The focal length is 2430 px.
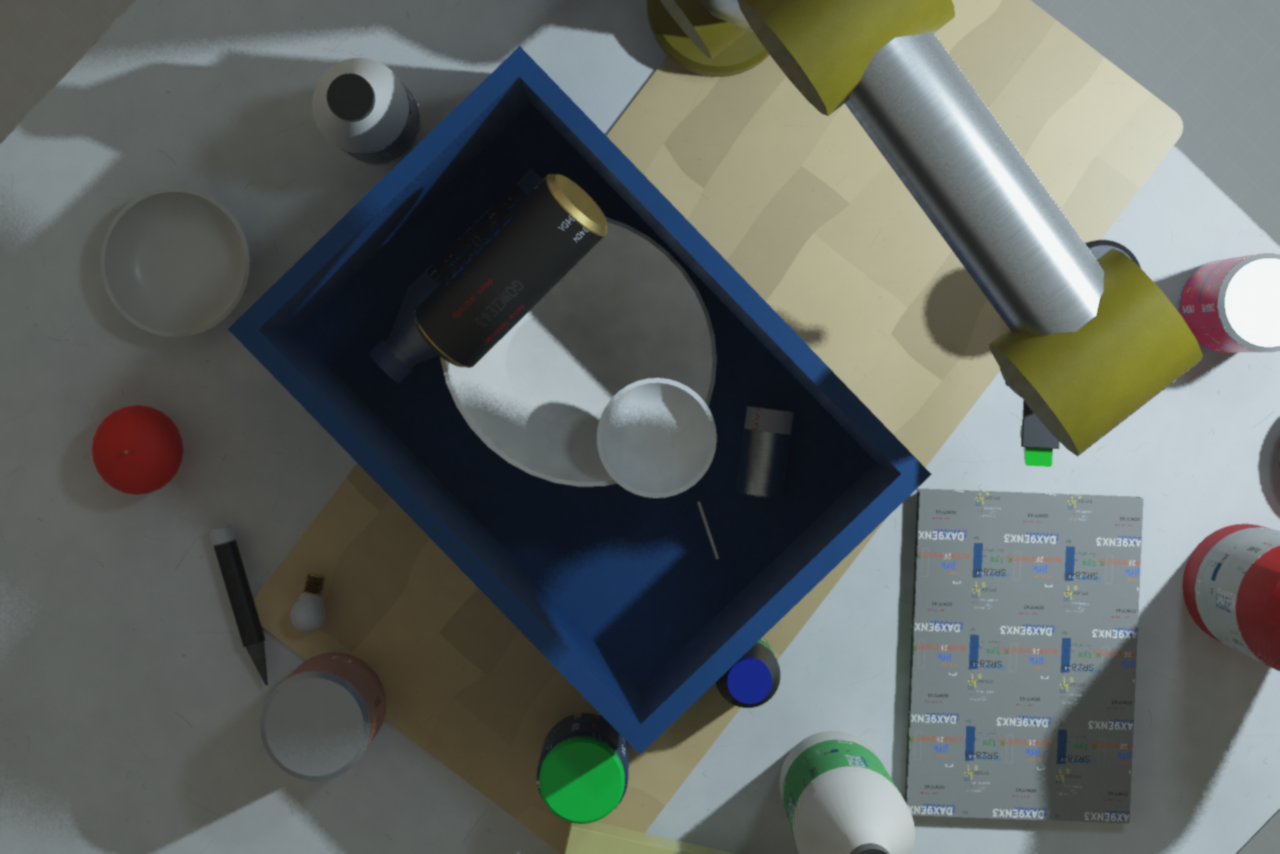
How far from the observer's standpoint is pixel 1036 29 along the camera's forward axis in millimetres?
1717

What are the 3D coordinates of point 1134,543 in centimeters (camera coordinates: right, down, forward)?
(34.9, 8.2, 171.4)

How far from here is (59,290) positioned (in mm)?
1726

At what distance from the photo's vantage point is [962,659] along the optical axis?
171.7cm

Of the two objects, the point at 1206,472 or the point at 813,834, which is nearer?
the point at 813,834

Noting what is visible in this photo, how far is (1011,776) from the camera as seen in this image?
1.72 metres

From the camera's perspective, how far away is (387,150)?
1.64 m

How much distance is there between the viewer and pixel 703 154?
1.72m

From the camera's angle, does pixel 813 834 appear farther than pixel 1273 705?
No

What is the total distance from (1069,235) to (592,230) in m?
0.36

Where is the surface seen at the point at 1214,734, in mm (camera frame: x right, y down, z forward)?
(410, 220, 1735)

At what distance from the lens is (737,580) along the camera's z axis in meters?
1.73

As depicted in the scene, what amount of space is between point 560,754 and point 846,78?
0.58m

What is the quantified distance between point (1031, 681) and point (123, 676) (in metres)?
0.65

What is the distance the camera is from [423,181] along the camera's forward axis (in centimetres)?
160.1

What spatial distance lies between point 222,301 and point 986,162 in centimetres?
66.2
